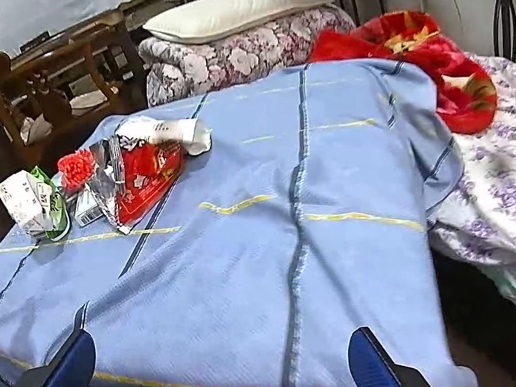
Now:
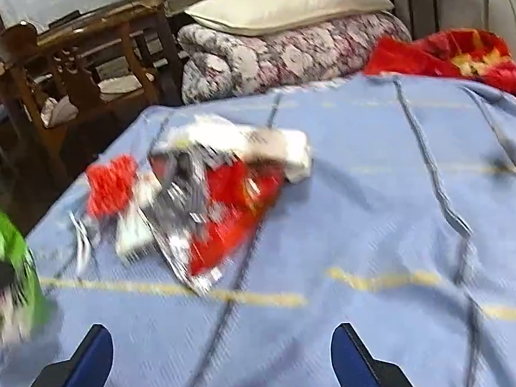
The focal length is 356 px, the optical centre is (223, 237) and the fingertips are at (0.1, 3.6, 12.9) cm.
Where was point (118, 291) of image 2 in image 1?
[75, 242]
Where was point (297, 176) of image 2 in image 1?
[194, 150]
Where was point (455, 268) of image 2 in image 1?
[290, 191]
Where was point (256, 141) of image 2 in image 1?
[160, 129]
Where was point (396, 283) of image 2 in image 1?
[245, 205]
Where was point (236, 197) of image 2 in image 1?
[151, 169]
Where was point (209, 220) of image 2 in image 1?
[132, 186]
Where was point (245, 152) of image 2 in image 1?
[153, 138]
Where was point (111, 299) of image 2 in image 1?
[71, 248]
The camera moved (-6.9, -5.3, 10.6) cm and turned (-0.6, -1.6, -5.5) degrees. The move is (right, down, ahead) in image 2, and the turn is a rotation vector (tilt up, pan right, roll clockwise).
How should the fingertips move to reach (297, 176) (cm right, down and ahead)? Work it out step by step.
In image 1: (194, 150)
Lens distortion: small
With the camera's turn undone = (194, 150) rotated by (0.6, 1.6, 5.5) degrees = (213, 144)
Shift in x = 213 - 297 = -84 px
Pixels from centre = 213 - 223 = -10 px
Depth = (focal length * move right - pixels from centre * move ahead) / shift = (356 * (-6.9) - (-10) * 10.6) / (-84) = (-2456.4 - (-106)) / (-84) = -2350.4 / (-84) = 28.0 cm
Right of the camera ≈ 5.9 cm
Down from the camera ≈ -5.0 cm
From the fingertips = (right, down, depth) - fingertips = (5.9, -5.0, 28.0) - (0.1, 3.6, 12.9) = (5.8, -8.6, 15.1) cm
Would closing now pinch that exact spot? no
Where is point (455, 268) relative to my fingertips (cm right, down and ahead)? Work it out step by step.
In image 1: (290, 191)
Lens distortion: too large to triangulate
Depth ≈ 17.3 cm
Right of the camera ≈ 13.3 cm
Down from the camera ≈ 1.7 cm
From the fingertips = (right, down, depth) - fingertips = (13.3, 1.7, 17.3) - (0.1, 3.6, 12.9) = (13.2, -1.9, 4.4) cm
Would closing now pinch that exact spot? no
